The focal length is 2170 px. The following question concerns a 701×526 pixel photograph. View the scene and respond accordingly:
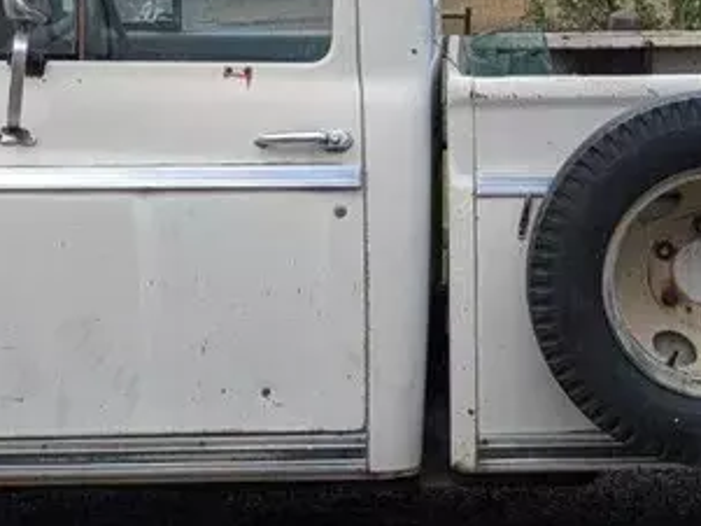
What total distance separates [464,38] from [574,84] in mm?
1410

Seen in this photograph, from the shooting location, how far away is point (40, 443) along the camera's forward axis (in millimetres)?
4858

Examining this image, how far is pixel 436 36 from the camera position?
16.6 ft

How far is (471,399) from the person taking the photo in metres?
4.78

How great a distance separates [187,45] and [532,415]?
3.73ft

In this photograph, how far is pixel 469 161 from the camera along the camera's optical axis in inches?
185

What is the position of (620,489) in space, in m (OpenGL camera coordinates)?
(0.82, -0.68, -6.55)

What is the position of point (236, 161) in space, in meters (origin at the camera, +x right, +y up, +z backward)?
(-0.25, 0.22, -4.79)

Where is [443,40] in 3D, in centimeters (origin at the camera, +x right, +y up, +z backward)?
(23, 56, -543)

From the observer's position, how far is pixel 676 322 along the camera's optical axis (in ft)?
15.5

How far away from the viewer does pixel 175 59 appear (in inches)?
192

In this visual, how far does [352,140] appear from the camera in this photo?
4768 millimetres

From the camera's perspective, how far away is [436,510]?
6319mm

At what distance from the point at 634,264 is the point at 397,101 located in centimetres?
63

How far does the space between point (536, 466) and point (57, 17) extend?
1.47m

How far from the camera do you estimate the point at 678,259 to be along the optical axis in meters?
4.71
